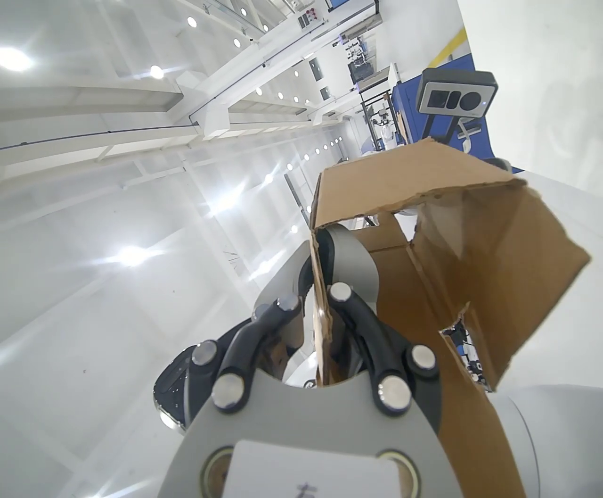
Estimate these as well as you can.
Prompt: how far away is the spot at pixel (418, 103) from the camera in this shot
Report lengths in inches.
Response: Around 9.2 inches.

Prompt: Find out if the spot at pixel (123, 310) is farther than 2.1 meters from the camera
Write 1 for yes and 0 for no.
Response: 1

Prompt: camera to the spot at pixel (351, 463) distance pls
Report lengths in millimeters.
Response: Around 47 millimeters.

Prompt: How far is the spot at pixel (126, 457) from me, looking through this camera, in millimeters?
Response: Around 2676 millimeters.

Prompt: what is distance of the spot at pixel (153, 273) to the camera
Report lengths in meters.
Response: Around 3.465 meters.

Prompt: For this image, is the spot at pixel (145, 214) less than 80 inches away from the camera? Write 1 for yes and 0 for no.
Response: 0

